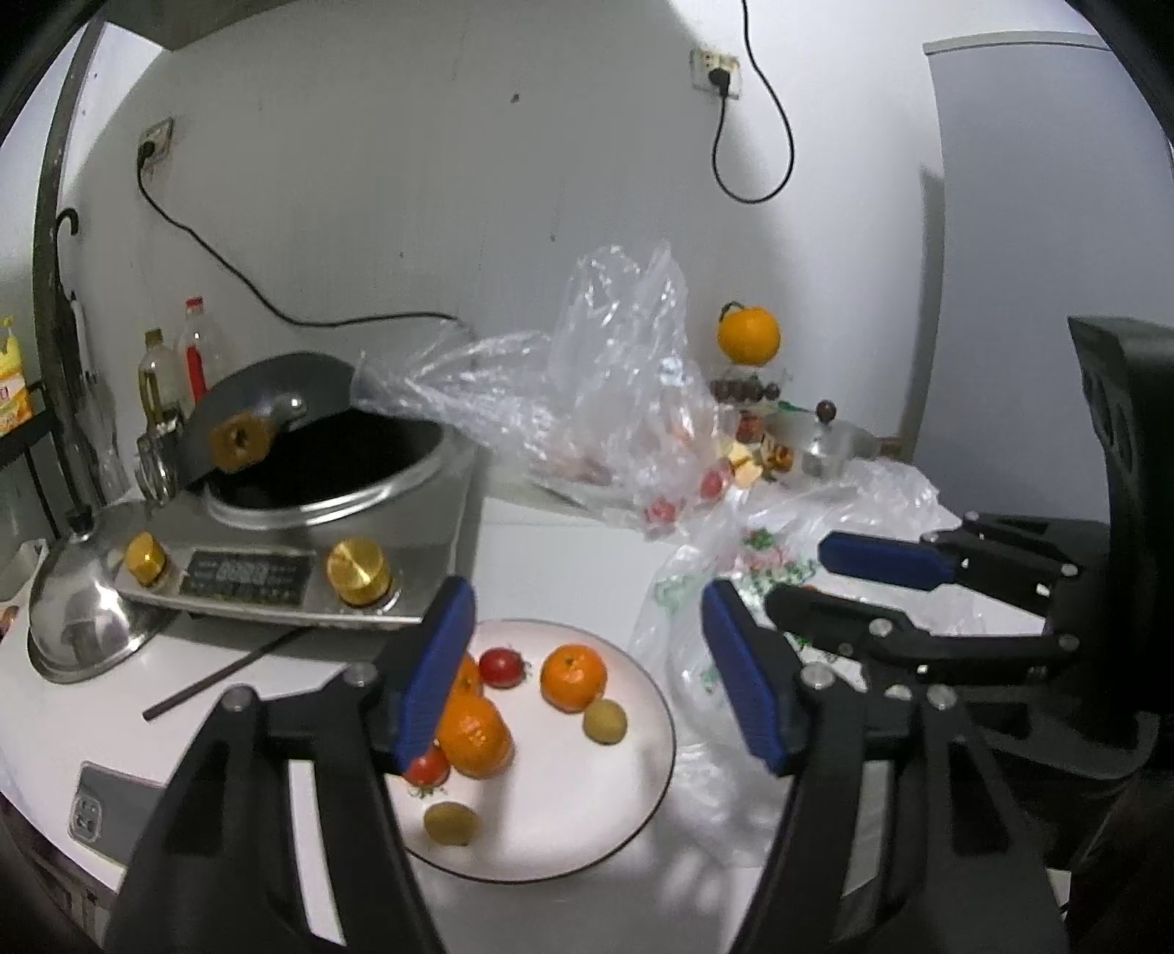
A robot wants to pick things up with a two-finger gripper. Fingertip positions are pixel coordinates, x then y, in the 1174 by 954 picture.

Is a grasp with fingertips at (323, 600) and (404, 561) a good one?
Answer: Yes

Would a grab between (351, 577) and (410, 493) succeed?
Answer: No

